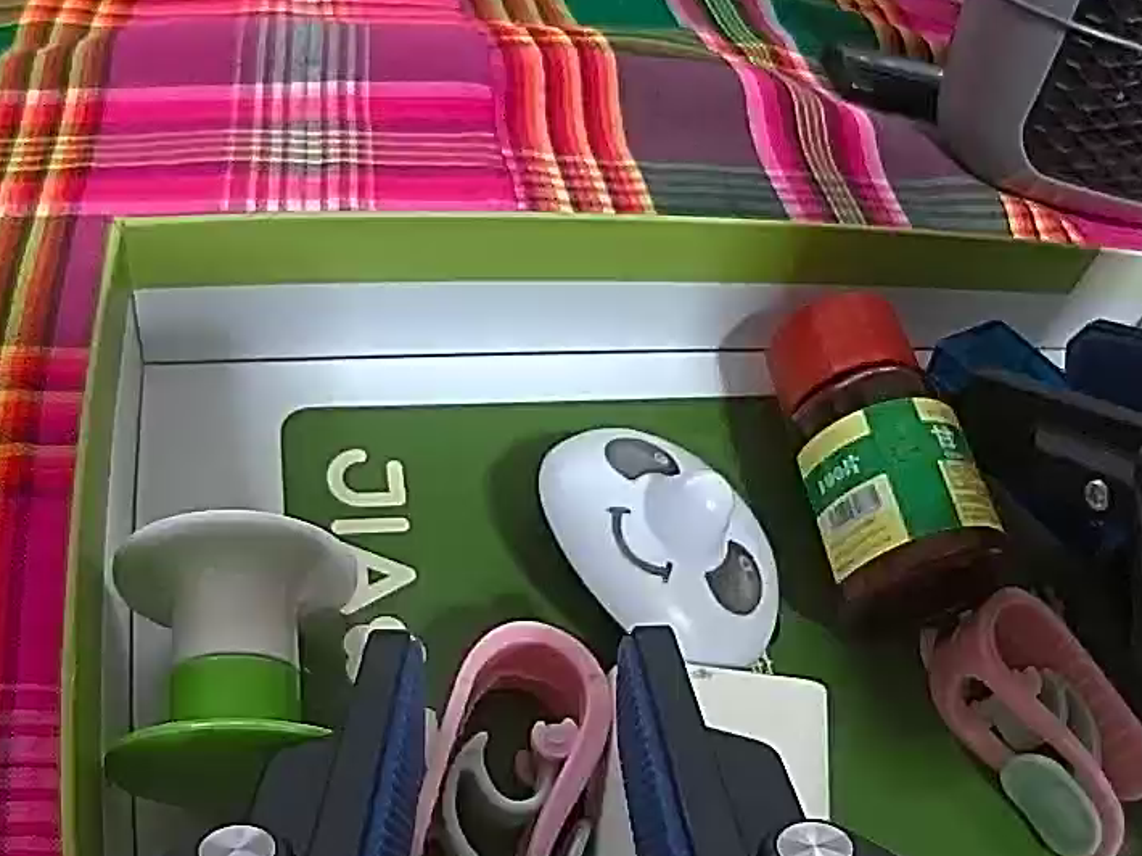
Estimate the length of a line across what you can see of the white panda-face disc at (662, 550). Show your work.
True span ≈ 2.6 cm
Opposite edges: (599, 604), (734, 490)
Span in pixels = √((734 - 599)² + (604 - 490)²) = 177 px
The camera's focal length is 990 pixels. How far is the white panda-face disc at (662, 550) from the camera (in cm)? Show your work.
Distance from the camera = focal length · true span / span in pixels = 990 · 2.6 / 177 = 14.5 cm
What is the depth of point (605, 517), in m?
0.141
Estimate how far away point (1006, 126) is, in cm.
23.7
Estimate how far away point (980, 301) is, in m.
0.197
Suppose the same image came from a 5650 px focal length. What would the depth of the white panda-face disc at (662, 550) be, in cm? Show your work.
Distance from the camera = focal length · true span / span in pixels = 5650 · 2.6 / 177 = 83.0 cm
